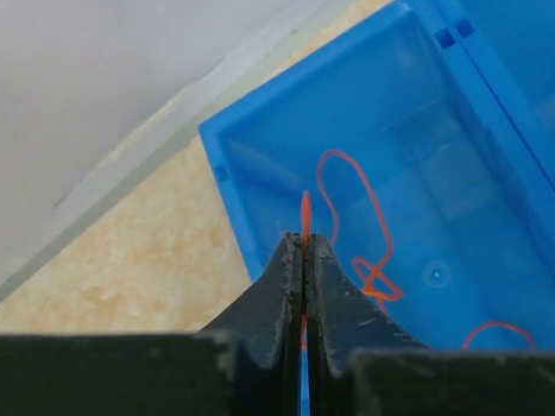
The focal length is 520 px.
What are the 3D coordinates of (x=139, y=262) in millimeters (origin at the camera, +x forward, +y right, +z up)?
(454, -118, -46)

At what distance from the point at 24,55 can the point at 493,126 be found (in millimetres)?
308

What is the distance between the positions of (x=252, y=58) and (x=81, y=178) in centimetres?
19.5

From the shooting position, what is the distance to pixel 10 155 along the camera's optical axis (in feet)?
1.387

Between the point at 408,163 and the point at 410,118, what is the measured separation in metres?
0.032

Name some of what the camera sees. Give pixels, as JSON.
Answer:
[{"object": "thin red cable", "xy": [378, 278]}]

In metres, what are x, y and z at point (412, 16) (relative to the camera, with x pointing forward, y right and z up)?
(0.263, 0.072, 0.102)

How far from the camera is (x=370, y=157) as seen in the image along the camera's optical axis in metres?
0.369

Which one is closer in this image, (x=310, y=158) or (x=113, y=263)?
(x=310, y=158)

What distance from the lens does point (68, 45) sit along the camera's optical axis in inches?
14.41

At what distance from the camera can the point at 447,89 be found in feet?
1.078

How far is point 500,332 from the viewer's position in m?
0.311

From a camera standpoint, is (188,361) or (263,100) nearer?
(188,361)

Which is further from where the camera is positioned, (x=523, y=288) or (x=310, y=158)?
(x=310, y=158)

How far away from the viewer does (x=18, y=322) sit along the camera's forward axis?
507 mm

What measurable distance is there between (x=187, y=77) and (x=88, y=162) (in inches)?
4.73

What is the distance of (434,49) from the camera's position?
261mm

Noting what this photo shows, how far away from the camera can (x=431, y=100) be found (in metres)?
0.343
